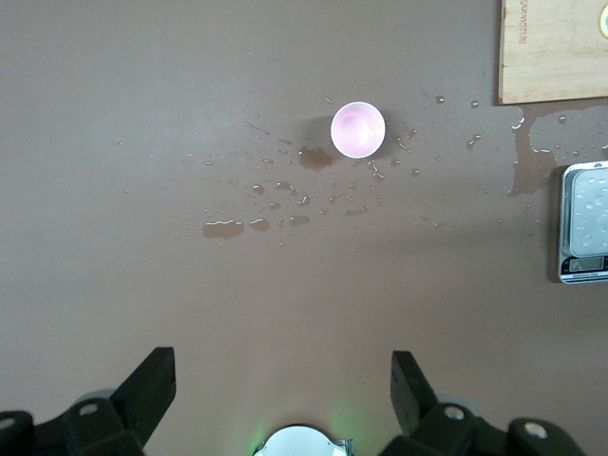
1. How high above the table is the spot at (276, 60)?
0.000 metres
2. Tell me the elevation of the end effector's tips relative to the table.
0.478 metres
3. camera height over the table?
0.622 metres
